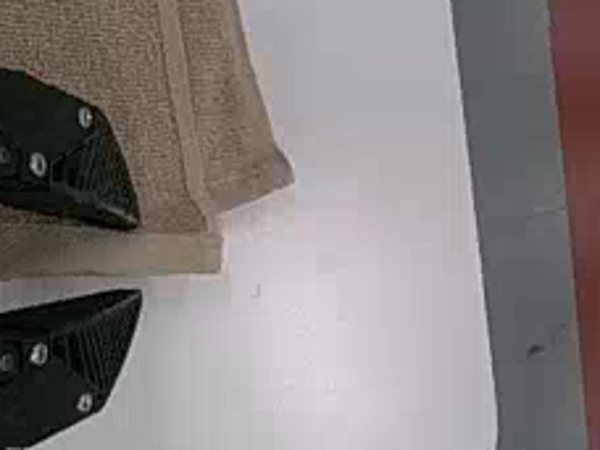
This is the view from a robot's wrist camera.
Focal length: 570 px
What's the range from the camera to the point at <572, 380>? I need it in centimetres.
191.1
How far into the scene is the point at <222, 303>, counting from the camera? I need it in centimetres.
25.1
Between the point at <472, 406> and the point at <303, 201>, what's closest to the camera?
point at <303, 201>
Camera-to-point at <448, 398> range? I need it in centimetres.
33.1
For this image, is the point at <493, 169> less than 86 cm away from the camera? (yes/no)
no
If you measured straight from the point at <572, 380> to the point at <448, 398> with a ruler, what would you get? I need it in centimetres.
185.3
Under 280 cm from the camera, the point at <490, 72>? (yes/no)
yes
